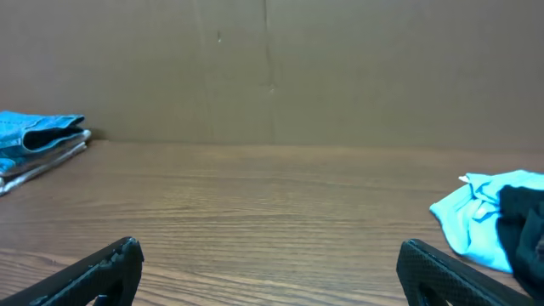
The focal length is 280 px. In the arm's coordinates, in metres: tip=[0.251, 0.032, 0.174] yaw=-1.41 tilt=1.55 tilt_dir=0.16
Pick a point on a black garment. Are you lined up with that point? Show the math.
Black garment: at (520, 223)
Spot straight below the gripper: below the picture
Gap right in the picture ~ 0.298 m
Gap up in the picture ~ 0.195 m
Picture right, in the arm's axes = (cos(yaw), sin(yaw)) = (cos(-1.41), sin(-1.41)) = (0.160, -0.987)
Picture up, in the arm's axes = (-sin(yaw), cos(yaw)) = (0.987, 0.160)
Move = gap right * picture right + gap up * picture up = 0.298 * (0.160, -0.987) + 0.195 * (0.987, 0.160) = (0.240, -0.263) m
New position = tip + move = (0.251, 0.032) + (0.240, -0.263) = (0.491, -0.231) m
Length of the move = sqrt(0.240**2 + (-0.263)**2) = 0.356 m
Lined up (within 0.02 m)? 0.356 >= 0.02, so no
